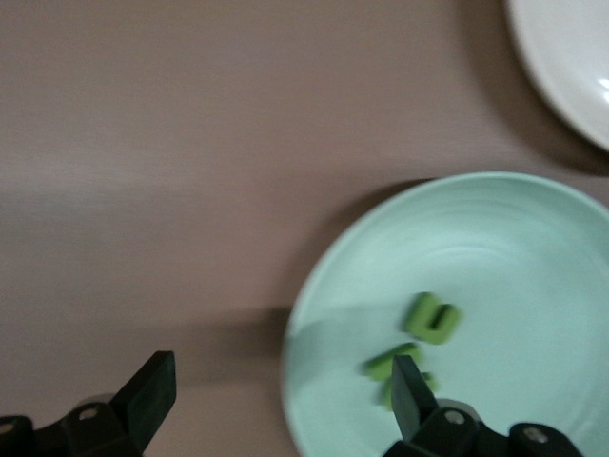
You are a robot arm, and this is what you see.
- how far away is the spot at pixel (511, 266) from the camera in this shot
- Approx. 7.9in
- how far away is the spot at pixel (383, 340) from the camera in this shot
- Approx. 8.0in
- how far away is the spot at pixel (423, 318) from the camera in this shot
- Approx. 7.7in
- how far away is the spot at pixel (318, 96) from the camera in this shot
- Approx. 7.5in
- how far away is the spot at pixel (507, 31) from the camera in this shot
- Approx. 7.6in
